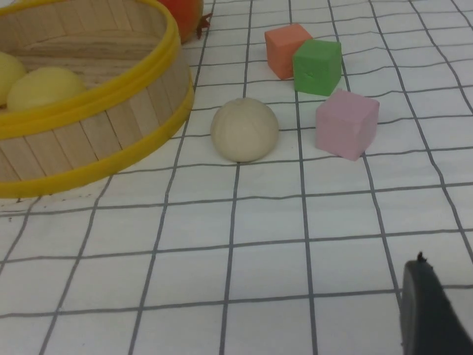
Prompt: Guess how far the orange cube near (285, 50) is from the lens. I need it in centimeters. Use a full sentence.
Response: The depth of the orange cube near (285, 50) is 39.5 centimeters.

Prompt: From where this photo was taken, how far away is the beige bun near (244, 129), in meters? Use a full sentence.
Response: The beige bun near (244, 129) is at a depth of 0.321 meters.

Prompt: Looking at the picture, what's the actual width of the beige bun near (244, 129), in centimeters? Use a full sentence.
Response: The physical width of the beige bun near (244, 129) comes out to 5.1 centimeters.

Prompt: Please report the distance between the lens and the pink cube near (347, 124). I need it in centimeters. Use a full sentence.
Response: The z-distance from the camera to the pink cube near (347, 124) is 30.5 centimeters.

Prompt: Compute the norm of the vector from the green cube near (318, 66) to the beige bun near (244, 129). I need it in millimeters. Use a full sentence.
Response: The direct distance between the green cube near (318, 66) and the beige bun near (244, 129) works out to 97 millimeters.

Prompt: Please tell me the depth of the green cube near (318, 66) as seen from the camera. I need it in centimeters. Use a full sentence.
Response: The estimated depth of the green cube near (318, 66) from the camera is 37.3 centimeters.

